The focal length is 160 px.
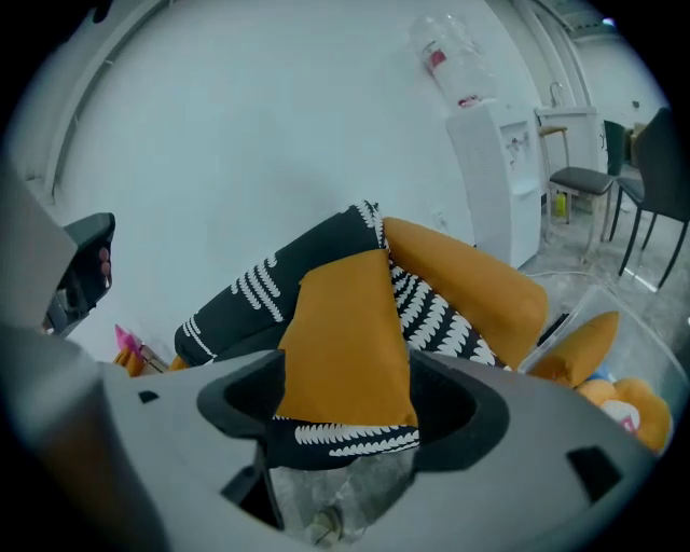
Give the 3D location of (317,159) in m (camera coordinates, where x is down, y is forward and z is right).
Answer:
(-0.462, 0.571, -0.108)

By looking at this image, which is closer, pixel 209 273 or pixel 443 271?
pixel 443 271

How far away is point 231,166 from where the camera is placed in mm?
526

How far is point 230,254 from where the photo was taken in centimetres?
69.0

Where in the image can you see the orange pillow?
[346,346]

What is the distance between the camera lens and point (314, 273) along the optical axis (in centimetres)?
59.9

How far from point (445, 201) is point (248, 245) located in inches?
38.52

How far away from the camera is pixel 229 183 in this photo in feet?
1.824

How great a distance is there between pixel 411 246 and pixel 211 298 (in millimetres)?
1021

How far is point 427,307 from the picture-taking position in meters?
0.356

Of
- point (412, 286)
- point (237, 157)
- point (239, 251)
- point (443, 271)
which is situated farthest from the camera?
point (239, 251)

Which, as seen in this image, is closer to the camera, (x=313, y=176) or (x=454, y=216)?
(x=313, y=176)

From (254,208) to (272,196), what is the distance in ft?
0.304

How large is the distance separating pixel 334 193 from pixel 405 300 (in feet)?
1.661

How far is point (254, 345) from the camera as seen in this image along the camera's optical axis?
2.297ft

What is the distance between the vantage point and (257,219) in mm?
643

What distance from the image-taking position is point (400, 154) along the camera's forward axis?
59.2 centimetres

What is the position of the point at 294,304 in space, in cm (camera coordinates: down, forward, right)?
(13.7, 70.6, -22.1)
